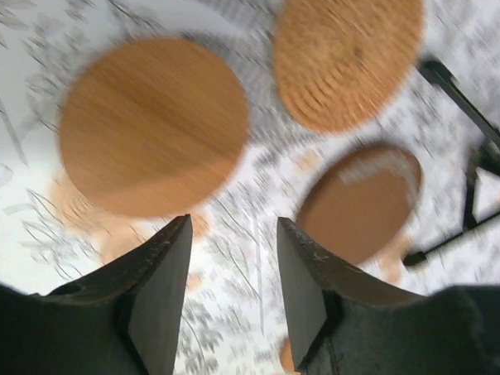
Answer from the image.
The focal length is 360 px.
Q: Locate a woven coaster with one point. (Use "none" if it's out of view.)
A: (349, 52)
